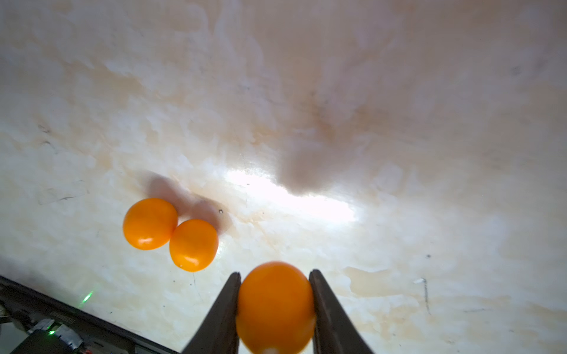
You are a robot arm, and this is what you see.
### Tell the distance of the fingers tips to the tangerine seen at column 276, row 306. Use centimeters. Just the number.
2.4

